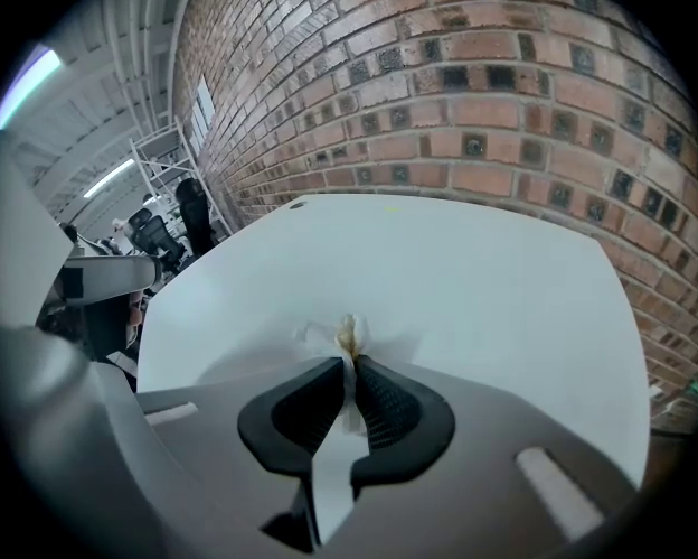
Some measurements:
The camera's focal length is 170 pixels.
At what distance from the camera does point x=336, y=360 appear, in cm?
10.2 cm
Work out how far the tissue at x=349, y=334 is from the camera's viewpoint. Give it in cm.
11.2 cm
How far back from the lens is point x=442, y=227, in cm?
23.0 cm
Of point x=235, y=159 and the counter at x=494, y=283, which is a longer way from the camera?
point x=235, y=159
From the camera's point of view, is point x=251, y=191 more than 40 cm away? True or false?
true
